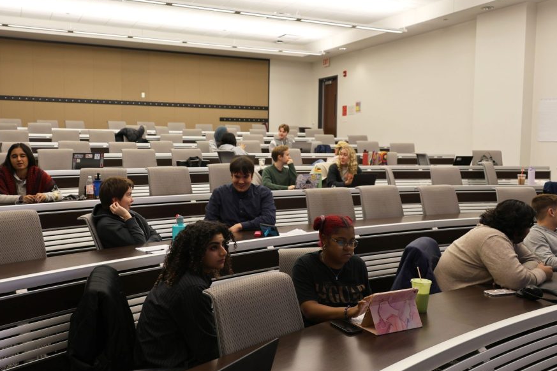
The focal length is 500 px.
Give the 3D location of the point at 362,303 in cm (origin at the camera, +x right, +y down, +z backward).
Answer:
(34, 48, -207)

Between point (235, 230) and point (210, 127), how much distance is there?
1083cm

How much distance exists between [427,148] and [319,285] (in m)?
11.2

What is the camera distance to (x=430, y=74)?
1279 centimetres

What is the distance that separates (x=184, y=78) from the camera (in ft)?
53.4

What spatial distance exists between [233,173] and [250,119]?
1340cm

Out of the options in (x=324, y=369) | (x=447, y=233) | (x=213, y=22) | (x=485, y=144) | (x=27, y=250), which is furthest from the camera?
(x=213, y=22)

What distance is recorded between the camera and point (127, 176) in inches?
233

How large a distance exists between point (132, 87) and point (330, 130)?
21.8ft

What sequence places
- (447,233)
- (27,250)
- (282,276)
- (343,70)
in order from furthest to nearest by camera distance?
1. (343,70)
2. (447,233)
3. (27,250)
4. (282,276)

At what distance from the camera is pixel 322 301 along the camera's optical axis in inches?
97.9

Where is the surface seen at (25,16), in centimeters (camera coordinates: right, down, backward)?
(-668, -445, -1287)

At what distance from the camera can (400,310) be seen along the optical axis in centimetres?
204

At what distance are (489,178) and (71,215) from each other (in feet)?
19.3

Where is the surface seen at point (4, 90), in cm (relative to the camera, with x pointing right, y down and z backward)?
(-786, -273, -1399)

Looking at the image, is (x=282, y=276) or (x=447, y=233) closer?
(x=282, y=276)

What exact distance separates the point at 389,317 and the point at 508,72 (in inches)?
385

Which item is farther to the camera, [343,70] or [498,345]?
[343,70]

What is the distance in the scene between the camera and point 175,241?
89.2 inches

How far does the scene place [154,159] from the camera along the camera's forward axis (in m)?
6.78

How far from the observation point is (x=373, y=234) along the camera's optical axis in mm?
4031

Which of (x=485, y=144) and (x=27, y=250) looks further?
(x=485, y=144)

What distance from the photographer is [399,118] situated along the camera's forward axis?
13885mm
